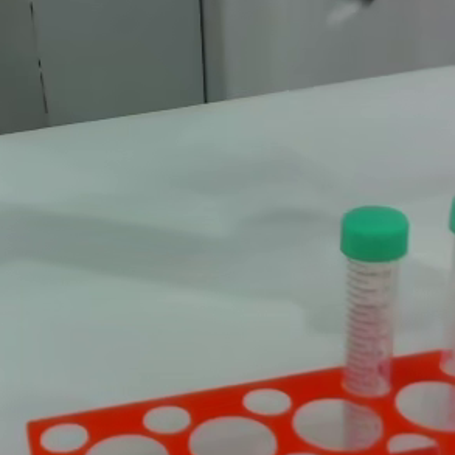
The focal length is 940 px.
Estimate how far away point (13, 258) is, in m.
0.578
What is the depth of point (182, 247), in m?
0.575
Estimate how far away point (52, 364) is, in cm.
47.8
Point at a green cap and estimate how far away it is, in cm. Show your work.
Pixel: (373, 230)
Opposite edges: (342, 234), (407, 234)
Size in the image = 407 - 342 = 65 px
Real size ≈ 2.0 cm
Distance from the camera = focal length * real size / size in the image = 940 * 2.0 / 65 = 28.9 cm
